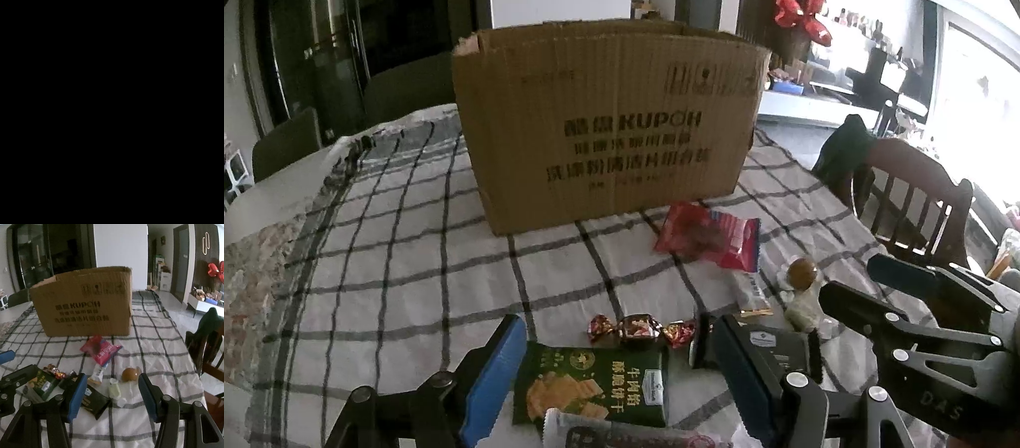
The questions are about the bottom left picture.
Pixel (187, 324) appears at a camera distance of 1.603 meters.
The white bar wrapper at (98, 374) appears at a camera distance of 0.186 meters.
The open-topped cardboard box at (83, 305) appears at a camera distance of 0.227 meters.
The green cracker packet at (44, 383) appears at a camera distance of 0.168 meters.
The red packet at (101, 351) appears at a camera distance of 0.214 meters.
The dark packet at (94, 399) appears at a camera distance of 0.151 meters.
